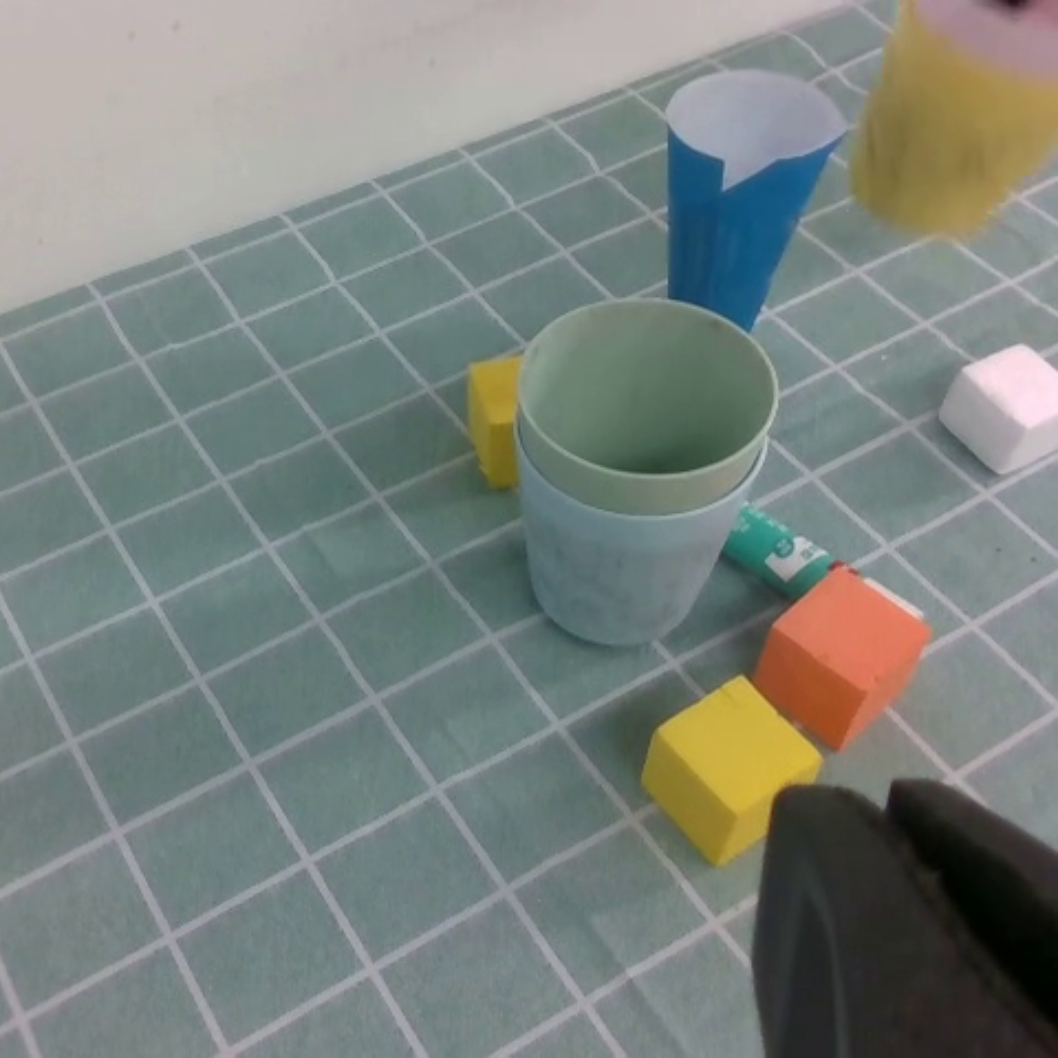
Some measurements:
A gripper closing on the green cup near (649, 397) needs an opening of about 0.078 m.
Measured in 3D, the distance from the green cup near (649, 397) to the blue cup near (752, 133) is 0.097 m.
